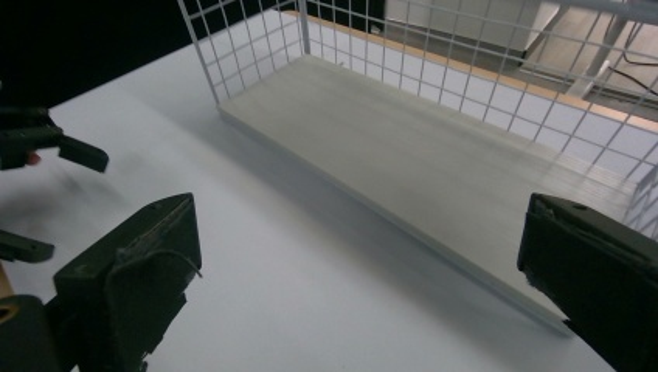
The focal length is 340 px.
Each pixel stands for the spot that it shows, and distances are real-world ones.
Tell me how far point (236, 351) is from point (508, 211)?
8.99 inches

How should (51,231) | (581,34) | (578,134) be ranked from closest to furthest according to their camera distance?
(51,231), (578,134), (581,34)

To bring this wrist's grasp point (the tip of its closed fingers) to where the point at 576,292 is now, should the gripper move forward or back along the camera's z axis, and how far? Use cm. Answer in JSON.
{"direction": "back", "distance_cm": 4.1}

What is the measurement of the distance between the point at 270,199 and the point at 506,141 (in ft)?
0.752

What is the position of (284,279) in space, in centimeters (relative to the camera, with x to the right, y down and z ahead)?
(-3.4, 7.3, 26.2)

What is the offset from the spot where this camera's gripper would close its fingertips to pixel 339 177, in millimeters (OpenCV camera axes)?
(1, -14, 192)

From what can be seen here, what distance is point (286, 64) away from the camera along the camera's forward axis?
1.461 ft

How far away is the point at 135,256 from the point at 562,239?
88mm

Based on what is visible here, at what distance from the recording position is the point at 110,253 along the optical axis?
61 mm

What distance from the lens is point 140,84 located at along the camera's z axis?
474mm

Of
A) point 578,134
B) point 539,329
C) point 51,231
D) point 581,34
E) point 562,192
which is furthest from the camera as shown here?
point 581,34

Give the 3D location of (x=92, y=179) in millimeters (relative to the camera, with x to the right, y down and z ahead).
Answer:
(-248, -7, 352)

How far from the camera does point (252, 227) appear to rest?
29.7 centimetres

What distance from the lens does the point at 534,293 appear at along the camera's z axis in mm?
223

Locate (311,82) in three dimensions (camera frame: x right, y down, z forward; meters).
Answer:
(-0.021, -0.126, 0.412)

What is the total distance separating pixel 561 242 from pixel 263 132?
1.033 feet

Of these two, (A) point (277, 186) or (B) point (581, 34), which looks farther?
(B) point (581, 34)

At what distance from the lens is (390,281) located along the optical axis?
0.253 m

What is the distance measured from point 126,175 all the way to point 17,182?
0.117m

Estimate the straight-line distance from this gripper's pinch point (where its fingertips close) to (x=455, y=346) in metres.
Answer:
0.164

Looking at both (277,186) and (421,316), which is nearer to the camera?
(421,316)

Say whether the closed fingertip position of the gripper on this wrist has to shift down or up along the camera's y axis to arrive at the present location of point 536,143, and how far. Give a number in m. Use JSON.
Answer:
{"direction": "up", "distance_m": 0.046}

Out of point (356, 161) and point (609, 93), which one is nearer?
point (356, 161)

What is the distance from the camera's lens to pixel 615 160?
1.019 ft

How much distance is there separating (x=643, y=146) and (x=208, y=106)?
1.532 ft

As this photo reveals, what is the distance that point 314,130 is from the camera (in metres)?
0.351

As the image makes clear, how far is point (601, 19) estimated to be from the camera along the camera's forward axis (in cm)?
168.7
